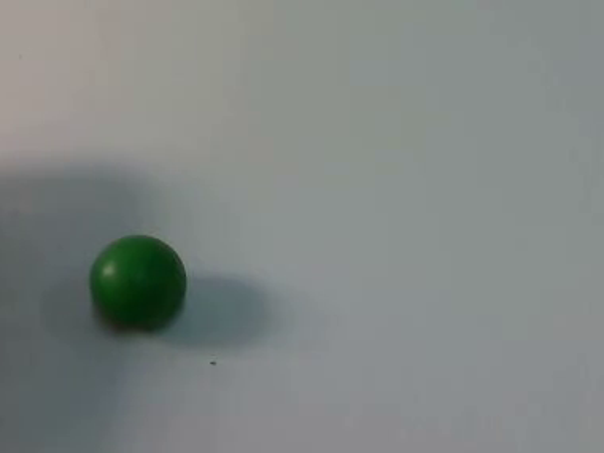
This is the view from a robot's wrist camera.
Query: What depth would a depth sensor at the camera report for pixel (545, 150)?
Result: 540 millimeters.
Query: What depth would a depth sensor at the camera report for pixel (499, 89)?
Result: 573 millimeters.
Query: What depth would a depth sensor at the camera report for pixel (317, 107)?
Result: 570 millimeters.
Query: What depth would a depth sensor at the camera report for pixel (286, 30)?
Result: 617 millimeters.
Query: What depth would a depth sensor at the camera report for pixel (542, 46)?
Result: 597 millimeters.
